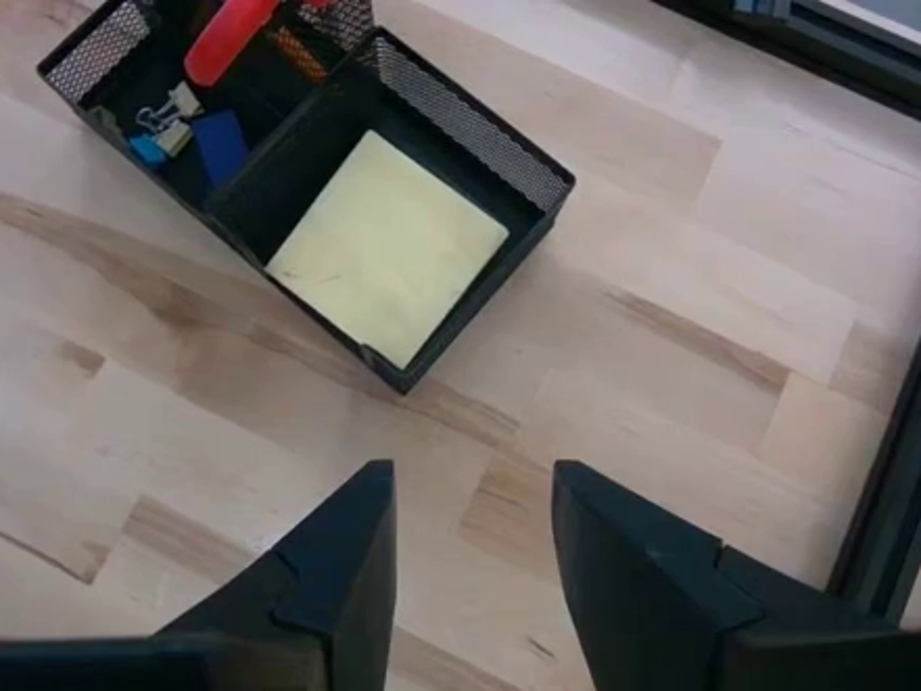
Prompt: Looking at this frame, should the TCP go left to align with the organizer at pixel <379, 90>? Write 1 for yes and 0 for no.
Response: 1

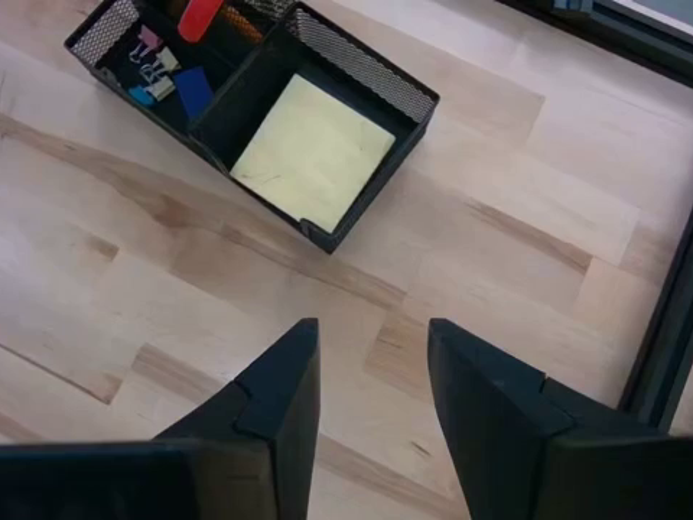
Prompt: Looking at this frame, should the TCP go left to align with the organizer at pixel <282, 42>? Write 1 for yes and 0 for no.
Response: 1

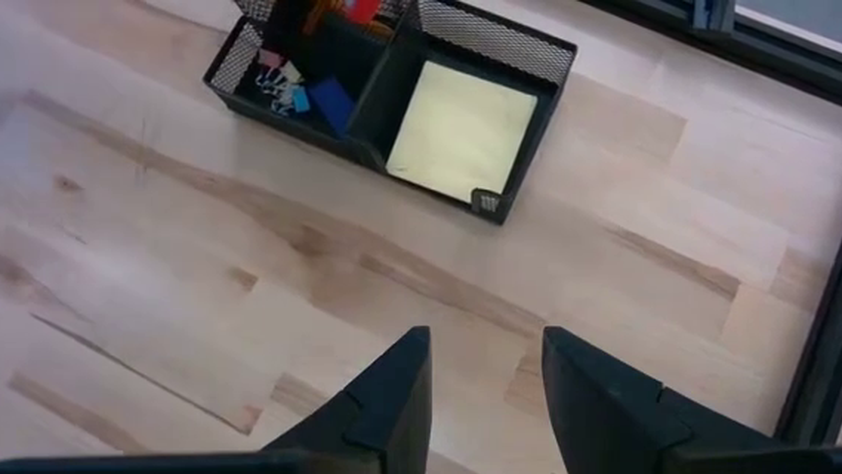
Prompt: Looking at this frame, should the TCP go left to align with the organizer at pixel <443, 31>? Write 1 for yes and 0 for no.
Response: 1

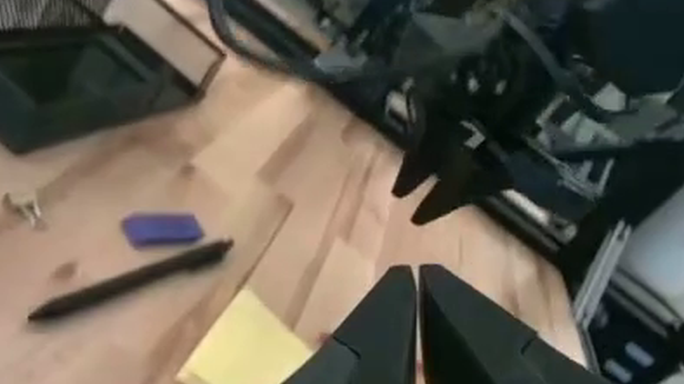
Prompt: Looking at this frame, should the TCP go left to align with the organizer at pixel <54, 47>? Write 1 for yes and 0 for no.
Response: 1

